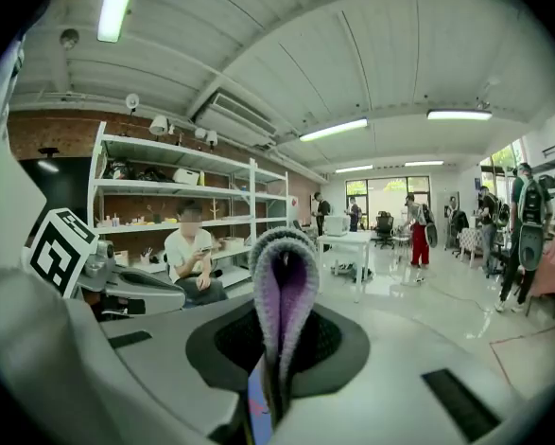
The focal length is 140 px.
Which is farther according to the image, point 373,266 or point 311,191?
point 311,191

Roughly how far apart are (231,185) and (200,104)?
1.489 m

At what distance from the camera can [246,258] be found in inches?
107.03

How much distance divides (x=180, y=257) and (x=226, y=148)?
233.7cm

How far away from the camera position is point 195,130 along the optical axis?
6.599 feet

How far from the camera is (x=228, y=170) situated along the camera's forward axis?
2.373m

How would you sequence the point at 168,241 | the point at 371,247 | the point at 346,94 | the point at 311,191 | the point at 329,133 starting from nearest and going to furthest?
the point at 168,241, the point at 346,94, the point at 329,133, the point at 371,247, the point at 311,191

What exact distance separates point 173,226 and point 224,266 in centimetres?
145.3

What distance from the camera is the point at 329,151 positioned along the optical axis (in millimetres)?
3910

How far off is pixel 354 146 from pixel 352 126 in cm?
167.0

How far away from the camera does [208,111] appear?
1653 mm

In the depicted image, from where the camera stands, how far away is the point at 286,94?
71.12 inches

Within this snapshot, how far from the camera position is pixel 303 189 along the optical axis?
523.0 centimetres

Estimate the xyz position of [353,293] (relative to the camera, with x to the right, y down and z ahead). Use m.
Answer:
(1.141, 1.079, 1.886)

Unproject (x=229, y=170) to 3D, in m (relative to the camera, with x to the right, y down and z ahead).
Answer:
(-0.874, -0.926, 2.406)

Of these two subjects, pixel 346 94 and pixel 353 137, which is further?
pixel 353 137

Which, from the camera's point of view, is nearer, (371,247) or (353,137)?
(353,137)

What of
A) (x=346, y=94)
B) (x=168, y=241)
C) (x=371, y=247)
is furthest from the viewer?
(x=371, y=247)

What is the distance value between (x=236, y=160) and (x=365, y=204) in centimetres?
535.3

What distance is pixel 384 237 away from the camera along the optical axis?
14.204 ft

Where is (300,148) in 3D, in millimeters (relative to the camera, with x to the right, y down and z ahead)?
(644, -2124, 3742)

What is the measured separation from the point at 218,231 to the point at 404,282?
135.42 inches

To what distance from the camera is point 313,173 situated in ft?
15.983
